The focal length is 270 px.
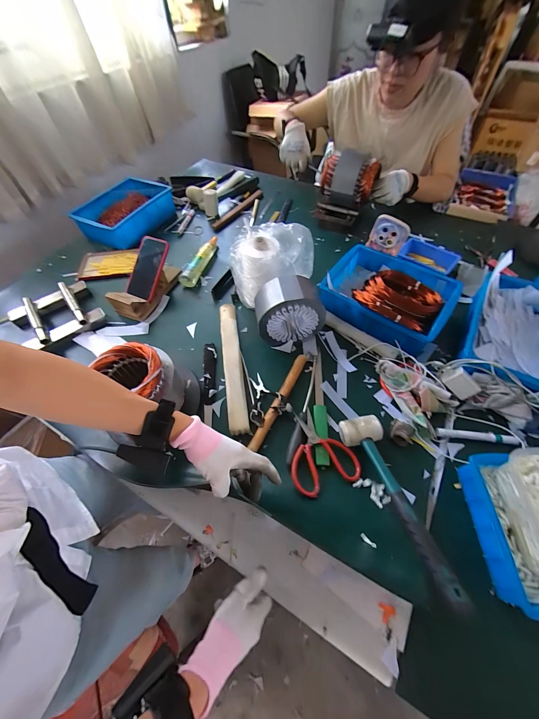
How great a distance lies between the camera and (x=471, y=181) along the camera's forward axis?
2.032 metres

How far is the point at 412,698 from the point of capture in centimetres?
34.0

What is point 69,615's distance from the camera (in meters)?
0.303

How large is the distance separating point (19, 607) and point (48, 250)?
1.141m

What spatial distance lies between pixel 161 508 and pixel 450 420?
56.5 cm

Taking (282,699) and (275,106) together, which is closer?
(282,699)

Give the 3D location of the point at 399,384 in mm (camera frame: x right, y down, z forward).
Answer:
(265, 50, 554)

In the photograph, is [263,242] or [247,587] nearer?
[247,587]

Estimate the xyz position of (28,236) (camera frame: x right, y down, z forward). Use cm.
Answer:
(-86.0, -44.0, 97.2)

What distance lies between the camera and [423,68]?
0.744 metres

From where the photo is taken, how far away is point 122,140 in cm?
106.4

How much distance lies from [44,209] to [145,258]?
60.5 centimetres

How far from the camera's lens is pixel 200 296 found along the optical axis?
75.2cm

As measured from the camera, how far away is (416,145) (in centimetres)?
94.2

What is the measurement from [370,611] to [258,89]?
1993mm

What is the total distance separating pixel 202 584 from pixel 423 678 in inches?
33.71

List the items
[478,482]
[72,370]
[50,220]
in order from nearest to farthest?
[72,370]
[478,482]
[50,220]

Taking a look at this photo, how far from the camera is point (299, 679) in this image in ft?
2.735

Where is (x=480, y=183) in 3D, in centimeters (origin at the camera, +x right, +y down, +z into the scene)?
(156.0, -129.8, 200.8)

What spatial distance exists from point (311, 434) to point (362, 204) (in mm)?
755

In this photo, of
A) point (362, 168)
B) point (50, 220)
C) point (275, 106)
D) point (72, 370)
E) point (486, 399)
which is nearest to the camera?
point (72, 370)

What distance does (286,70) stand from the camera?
4.779 ft

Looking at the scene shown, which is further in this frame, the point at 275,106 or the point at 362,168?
the point at 275,106
